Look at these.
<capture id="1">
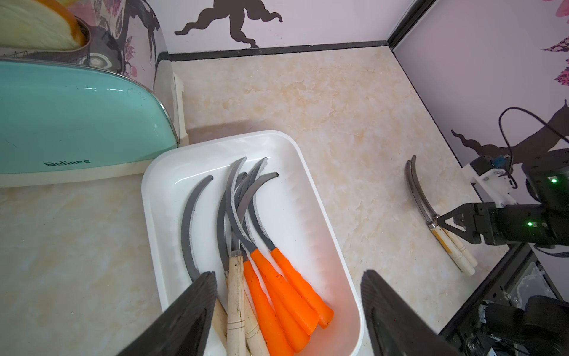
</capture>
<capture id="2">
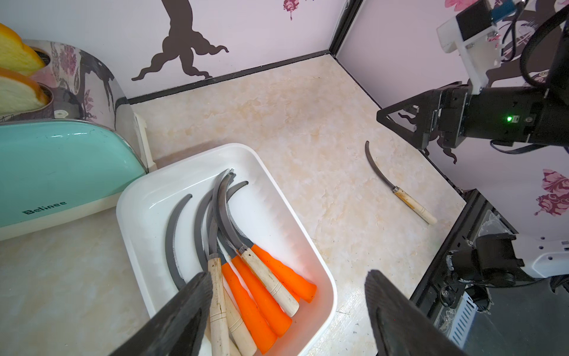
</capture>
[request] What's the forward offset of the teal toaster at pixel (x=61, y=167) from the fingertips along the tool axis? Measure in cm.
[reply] ~16.3 centimetres.
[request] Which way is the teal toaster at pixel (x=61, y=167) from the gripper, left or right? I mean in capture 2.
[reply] Left.
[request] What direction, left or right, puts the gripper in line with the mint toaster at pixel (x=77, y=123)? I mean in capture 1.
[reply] Left.
